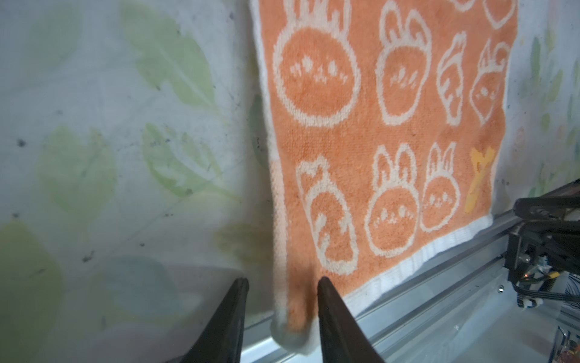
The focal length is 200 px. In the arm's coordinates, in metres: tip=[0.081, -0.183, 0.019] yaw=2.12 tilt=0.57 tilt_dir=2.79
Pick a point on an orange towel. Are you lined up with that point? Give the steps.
Orange towel: at (383, 77)
Where the gripper would land: (281, 292)
Offset right in the image ~ 0.068 m
Offset up in the image ~ 0.100 m
Image right, in the arm's axes = (cos(yaw), sin(yaw)) = (cos(2.12), sin(2.12)) = (-0.522, 0.853)
Image up, in the arm's axes = (-sin(yaw), cos(yaw)) = (-0.853, -0.522)
Move = offset right * image right + offset up * image up = 0.068 * (-0.522, 0.853) + 0.100 * (-0.853, -0.522) = (-0.121, 0.006) m
Goal = tip + move = (0.081, -0.183) + (-0.121, 0.006) = (-0.040, -0.177) m
Length of the move = sqrt((-0.121)**2 + 0.006**2) = 0.121 m
Lined up (within 0.02 m)? 0.121 >= 0.02, so no
